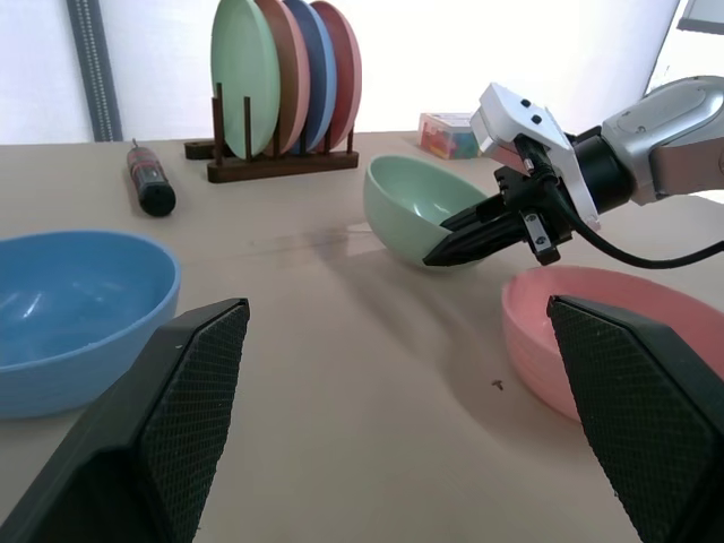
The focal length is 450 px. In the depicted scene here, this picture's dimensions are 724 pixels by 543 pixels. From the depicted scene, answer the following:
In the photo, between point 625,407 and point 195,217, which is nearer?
point 625,407

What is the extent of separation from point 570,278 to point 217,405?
28.7 cm

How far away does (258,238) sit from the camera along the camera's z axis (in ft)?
1.42

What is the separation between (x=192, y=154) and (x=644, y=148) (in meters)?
0.55

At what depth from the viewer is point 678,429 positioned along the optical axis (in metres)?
0.06

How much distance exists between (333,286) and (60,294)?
0.19m

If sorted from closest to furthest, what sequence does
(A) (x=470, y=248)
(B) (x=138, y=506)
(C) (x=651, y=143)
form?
(B) (x=138, y=506) → (C) (x=651, y=143) → (A) (x=470, y=248)

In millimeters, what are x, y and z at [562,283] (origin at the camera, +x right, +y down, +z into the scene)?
(141, 6, 312)

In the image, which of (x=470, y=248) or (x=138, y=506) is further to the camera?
(x=470, y=248)

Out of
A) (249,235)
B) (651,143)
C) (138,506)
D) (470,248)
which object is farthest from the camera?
(249,235)

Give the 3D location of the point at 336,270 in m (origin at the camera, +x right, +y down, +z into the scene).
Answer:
(-0.021, -0.003, 0.386)

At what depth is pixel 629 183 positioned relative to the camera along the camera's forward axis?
0.961ft

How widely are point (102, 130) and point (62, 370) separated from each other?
0.76m

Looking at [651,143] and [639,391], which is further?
[651,143]

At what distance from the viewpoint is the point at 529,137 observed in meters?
0.27

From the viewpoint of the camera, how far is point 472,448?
23.3 centimetres

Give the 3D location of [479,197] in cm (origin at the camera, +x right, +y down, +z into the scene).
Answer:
(11.1, -7.3, 42.2)

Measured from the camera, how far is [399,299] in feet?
1.16

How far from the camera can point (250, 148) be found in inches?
22.74

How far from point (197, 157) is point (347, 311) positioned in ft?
1.38

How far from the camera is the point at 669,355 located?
69 mm

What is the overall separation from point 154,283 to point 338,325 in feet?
0.41

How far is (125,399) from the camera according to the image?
62 mm
